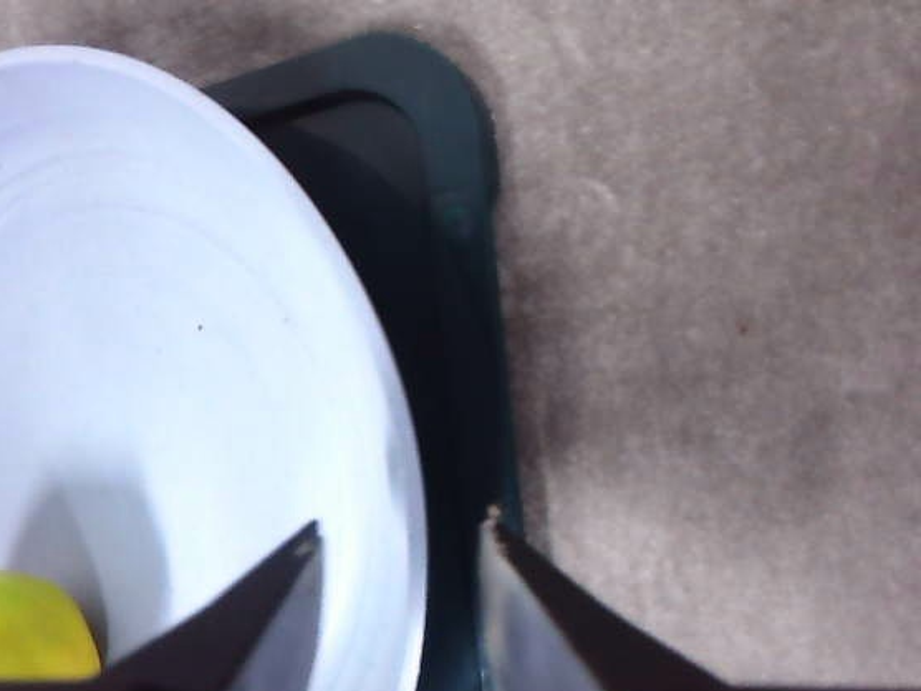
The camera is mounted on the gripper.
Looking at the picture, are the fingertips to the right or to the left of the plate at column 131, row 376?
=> right
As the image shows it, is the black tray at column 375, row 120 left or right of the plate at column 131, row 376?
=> right
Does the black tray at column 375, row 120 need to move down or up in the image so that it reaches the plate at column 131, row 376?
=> down
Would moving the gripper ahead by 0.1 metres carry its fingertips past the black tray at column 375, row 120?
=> yes
